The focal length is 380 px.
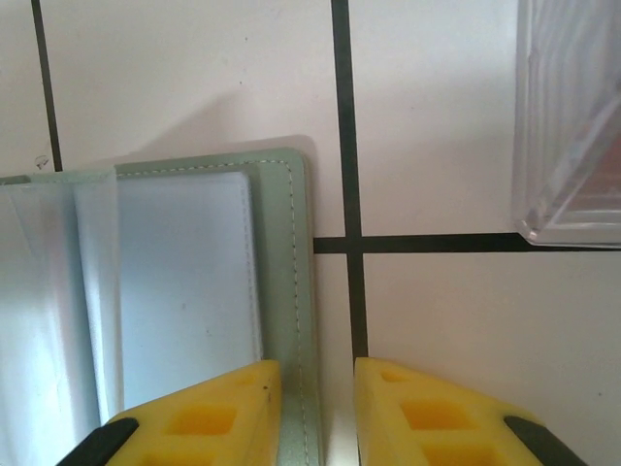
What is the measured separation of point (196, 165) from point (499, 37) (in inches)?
2.98

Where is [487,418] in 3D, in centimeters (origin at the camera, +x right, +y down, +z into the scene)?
(2.9, 3.0, 6.2)

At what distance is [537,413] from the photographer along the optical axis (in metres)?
0.079

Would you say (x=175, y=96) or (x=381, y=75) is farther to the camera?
(x=175, y=96)

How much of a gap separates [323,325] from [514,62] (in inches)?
2.74

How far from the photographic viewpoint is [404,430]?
0.060m

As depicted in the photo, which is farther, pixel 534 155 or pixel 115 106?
pixel 115 106

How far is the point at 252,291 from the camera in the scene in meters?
0.096

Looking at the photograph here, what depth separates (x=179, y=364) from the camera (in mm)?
107

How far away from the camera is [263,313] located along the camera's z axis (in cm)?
9.7

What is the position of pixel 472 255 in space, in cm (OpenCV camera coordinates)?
(3.4, 0.4, 8.0)

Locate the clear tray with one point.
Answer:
(568, 116)

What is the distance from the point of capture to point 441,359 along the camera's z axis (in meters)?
0.085

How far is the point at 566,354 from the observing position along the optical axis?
0.075 metres

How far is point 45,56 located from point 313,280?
113 millimetres

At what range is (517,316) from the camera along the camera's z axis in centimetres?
7.8

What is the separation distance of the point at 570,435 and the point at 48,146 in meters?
0.164

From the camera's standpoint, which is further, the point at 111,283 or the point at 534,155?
the point at 111,283
